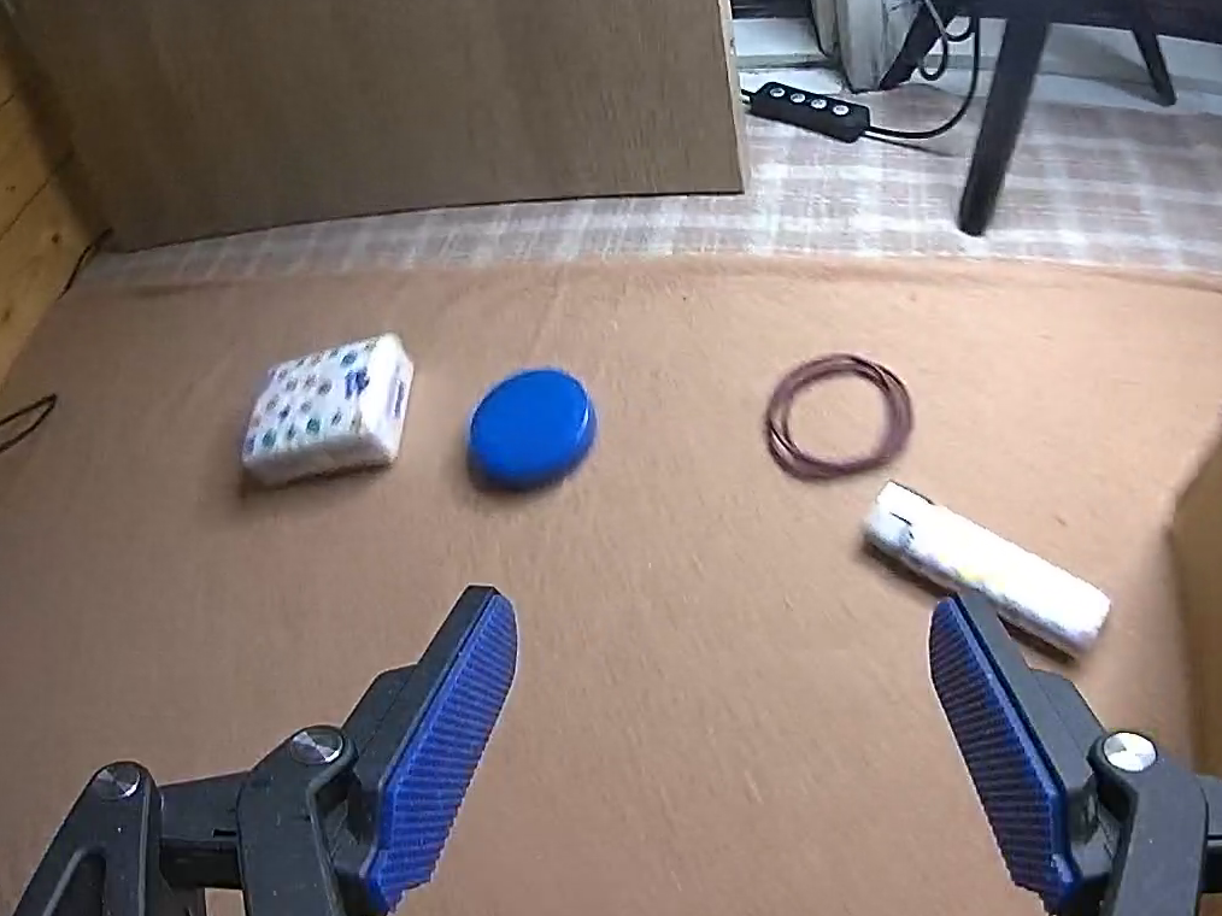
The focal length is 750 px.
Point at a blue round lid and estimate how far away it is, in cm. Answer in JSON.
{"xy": [532, 426], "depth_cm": 27.5}
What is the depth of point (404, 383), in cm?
30.4
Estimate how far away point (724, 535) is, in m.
0.248
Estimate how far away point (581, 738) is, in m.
0.213
